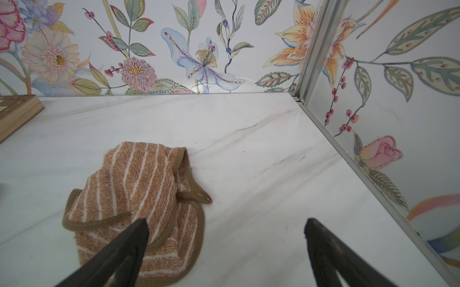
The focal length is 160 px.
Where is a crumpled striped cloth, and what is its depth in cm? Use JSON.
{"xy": [134, 188], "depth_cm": 15.6}
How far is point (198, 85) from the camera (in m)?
0.462
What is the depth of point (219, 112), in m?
0.363
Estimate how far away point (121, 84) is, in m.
0.439
